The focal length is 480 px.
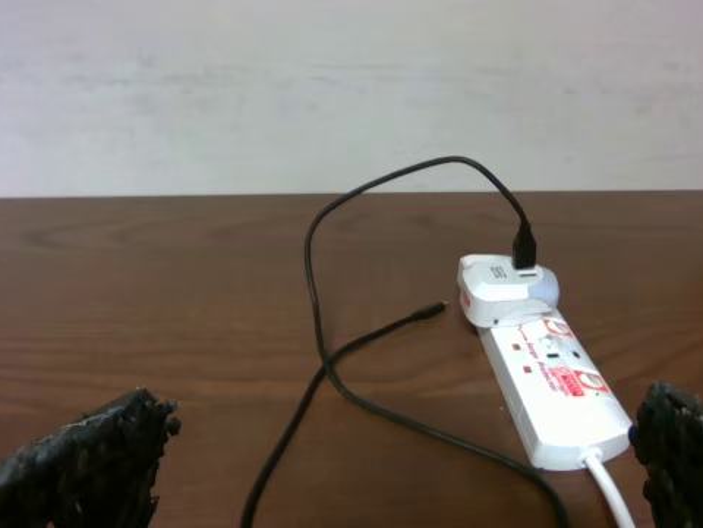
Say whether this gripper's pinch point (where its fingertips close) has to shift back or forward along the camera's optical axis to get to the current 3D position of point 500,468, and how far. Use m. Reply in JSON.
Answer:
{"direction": "forward", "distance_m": 0.173}

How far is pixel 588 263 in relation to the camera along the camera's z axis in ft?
1.490

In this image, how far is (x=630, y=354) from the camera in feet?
1.123

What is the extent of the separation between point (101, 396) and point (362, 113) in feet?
1.301

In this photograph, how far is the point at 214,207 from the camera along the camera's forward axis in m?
0.587

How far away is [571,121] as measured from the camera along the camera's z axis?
0.570m

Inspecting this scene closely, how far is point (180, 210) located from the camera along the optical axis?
58.5 centimetres

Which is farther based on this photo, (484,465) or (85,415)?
(85,415)

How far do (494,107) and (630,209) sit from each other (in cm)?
20.9

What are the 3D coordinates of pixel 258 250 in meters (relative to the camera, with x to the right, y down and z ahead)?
(-0.094, -0.014, 0.496)

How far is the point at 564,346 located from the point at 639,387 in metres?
0.061

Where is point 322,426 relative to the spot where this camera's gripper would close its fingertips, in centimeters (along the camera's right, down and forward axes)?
(-2.5, 6.8, 20.8)

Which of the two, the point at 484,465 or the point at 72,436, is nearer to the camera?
the point at 72,436

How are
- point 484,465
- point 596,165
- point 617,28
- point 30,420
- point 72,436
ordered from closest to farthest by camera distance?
point 72,436, point 484,465, point 30,420, point 617,28, point 596,165

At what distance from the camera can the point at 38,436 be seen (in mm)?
309

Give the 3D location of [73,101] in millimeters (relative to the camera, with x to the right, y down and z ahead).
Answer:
(-309, -181, 553)

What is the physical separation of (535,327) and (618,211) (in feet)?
1.034

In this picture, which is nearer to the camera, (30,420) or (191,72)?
(30,420)

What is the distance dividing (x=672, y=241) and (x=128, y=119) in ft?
2.050

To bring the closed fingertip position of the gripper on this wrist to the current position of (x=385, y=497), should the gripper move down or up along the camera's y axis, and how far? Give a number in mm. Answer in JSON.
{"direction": "down", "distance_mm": 93}

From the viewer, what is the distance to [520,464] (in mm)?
269

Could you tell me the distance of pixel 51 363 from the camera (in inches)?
14.37

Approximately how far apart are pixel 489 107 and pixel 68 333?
49.1 cm

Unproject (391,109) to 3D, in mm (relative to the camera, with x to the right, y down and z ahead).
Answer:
(49, -183, 561)

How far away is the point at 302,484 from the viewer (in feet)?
0.883

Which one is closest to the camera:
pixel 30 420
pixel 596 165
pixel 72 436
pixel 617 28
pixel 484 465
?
pixel 72 436

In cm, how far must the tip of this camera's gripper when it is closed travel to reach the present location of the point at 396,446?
20.7
